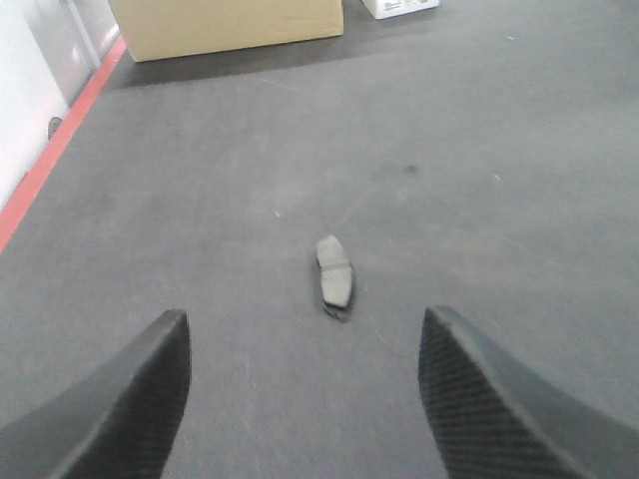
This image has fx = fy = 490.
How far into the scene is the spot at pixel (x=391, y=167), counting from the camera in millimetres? Its depth is about 658 millimeters.
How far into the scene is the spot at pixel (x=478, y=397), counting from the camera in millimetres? Its depth is about 88 millimeters.
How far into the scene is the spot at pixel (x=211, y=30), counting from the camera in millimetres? Its depth is about 1014 millimeters.
